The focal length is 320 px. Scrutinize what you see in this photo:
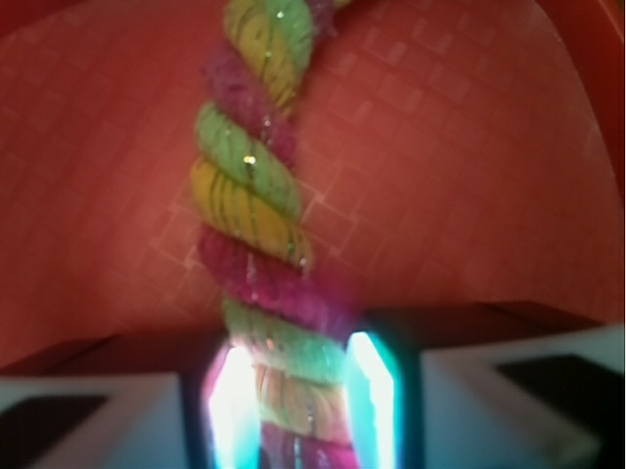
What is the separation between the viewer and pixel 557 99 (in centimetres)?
7.9

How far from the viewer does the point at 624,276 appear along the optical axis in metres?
0.080

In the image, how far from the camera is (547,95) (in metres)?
0.078

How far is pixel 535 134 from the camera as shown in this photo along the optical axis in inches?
3.07
